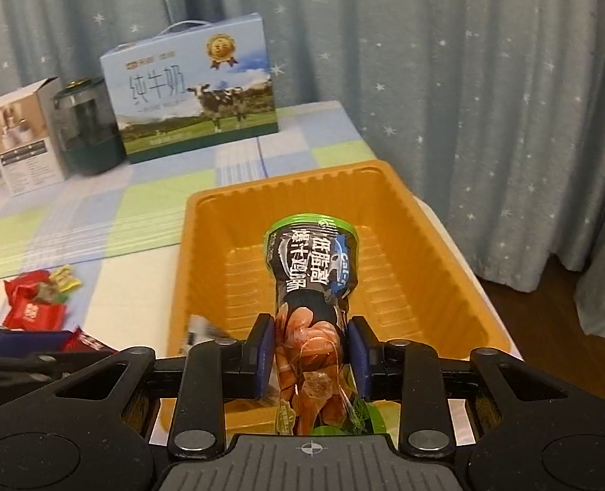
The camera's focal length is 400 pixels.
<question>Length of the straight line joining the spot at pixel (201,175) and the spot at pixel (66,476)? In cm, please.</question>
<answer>56.5</answer>
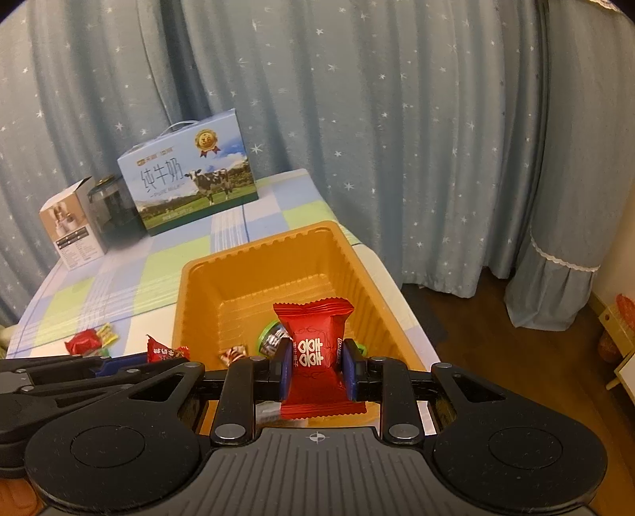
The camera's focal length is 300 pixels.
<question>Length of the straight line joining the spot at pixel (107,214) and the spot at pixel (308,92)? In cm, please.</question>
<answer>60.0</answer>
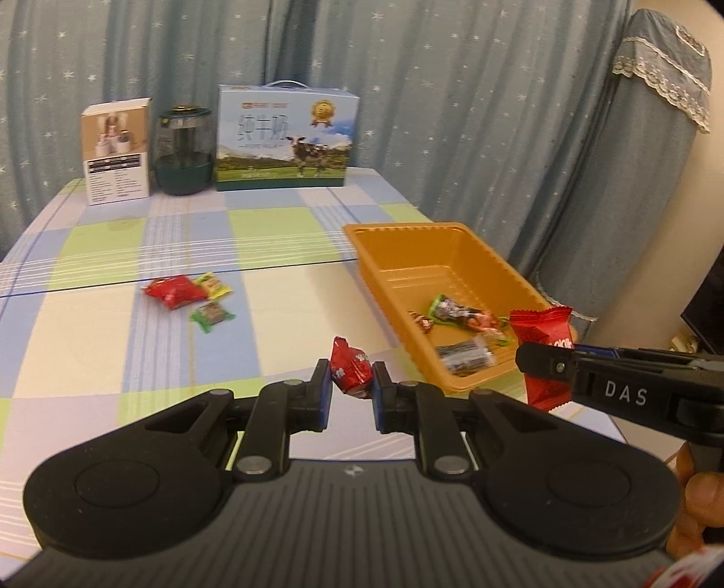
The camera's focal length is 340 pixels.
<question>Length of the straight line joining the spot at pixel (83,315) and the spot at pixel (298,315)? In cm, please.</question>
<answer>27.6</answer>
